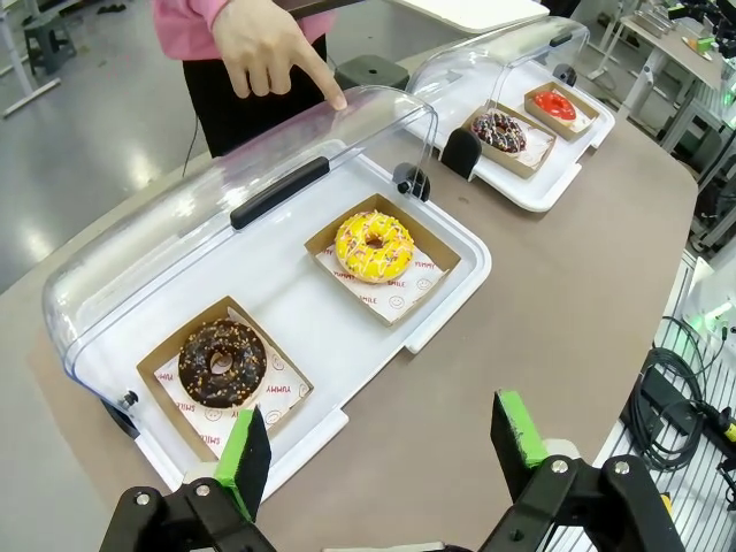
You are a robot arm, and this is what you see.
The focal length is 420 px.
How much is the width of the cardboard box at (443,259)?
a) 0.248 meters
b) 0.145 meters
b)
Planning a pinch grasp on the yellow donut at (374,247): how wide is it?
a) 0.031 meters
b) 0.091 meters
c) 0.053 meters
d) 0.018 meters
b)
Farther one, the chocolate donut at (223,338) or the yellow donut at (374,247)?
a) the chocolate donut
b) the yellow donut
b)
